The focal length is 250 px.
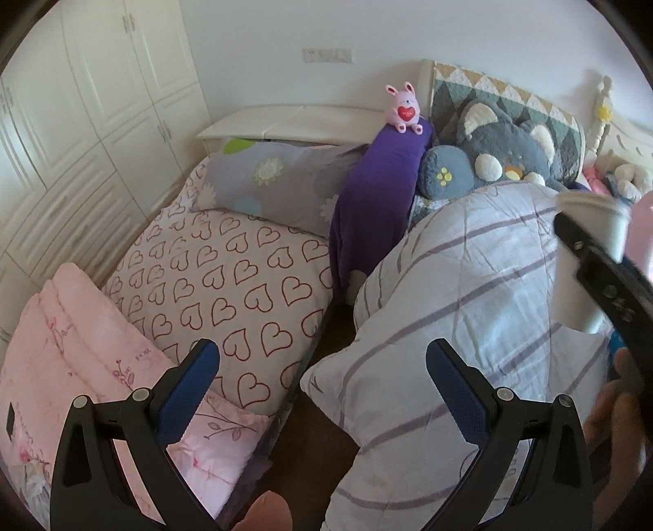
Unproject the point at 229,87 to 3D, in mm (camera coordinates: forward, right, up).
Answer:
(1202, -576, 1139)

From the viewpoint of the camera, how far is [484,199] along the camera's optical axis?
0.840ft

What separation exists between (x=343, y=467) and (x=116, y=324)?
77.5 cm

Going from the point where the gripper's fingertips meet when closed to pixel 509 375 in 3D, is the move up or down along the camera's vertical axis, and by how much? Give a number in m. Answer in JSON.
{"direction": "down", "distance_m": 0.046}

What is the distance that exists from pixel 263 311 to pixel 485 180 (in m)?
0.788

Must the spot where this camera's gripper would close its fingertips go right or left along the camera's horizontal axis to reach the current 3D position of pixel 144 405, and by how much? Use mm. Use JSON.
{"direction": "left", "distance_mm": 56}

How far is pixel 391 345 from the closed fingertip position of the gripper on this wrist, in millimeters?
80

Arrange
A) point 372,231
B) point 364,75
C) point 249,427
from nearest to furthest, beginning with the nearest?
point 249,427 < point 372,231 < point 364,75

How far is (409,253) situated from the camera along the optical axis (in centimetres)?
29.7

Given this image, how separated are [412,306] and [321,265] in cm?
55.4

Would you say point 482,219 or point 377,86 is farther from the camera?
point 377,86

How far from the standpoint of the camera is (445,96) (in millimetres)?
664

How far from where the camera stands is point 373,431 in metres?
0.155

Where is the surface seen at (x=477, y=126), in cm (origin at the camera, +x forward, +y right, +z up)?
(60.9, 51.4, 46.7)

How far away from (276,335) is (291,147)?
26.76 inches

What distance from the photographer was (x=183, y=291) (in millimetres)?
738

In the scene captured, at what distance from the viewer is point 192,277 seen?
30.33 inches

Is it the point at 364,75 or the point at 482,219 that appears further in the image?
the point at 364,75

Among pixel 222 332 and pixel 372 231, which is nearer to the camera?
pixel 372 231

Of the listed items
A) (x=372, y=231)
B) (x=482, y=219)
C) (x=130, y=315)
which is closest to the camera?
(x=482, y=219)

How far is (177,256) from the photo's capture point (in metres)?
0.833

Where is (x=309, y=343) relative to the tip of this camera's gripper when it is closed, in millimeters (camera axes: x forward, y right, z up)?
(509, -29, -160)

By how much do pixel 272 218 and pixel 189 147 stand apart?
111.1 cm

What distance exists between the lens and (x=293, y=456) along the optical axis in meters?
0.641

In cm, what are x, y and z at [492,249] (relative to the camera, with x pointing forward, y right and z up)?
(20.9, 17.1, 1.9)

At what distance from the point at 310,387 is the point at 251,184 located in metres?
0.759

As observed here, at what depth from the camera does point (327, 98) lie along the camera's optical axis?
1.078m
